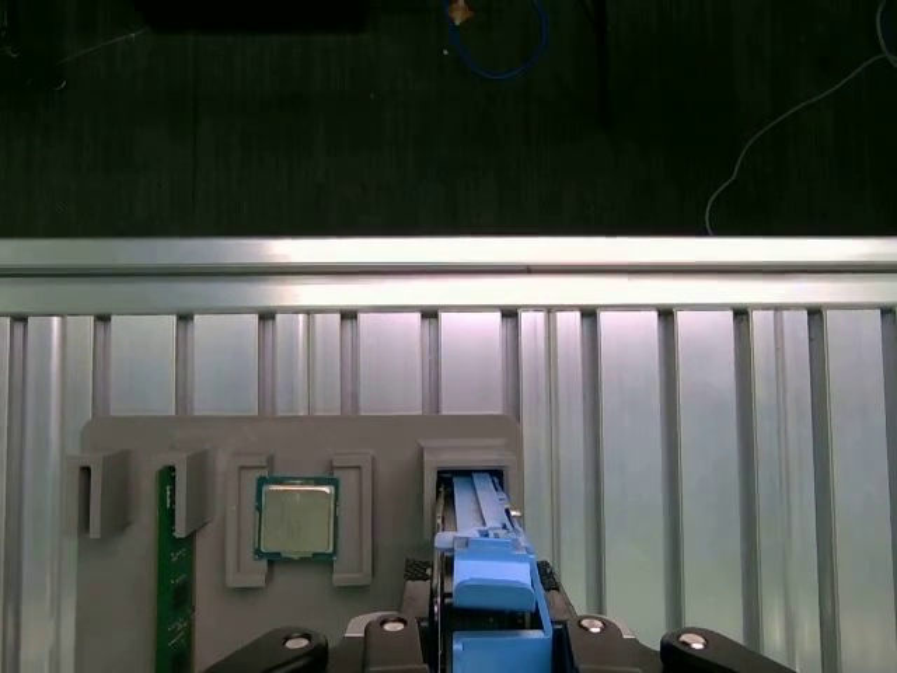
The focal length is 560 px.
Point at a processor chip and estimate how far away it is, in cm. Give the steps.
Pixel: (296, 516)
Edge pixels: (295, 558), (297, 477)
Size in the image = √((297 − 295)² + (558 − 477)²) = 81 px
Physical size ≈ 3.6 cm
Distance from the camera = focal length × physical size ÷ size in the image = 560 × 3.6 ÷ 81 = 24.9 cm
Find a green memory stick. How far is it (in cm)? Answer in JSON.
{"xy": [167, 576], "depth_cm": 23.5}
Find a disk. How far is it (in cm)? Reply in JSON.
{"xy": [488, 582], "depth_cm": 11.8}
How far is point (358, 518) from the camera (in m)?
0.25
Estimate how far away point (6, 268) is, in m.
0.26
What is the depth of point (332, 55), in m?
1.10
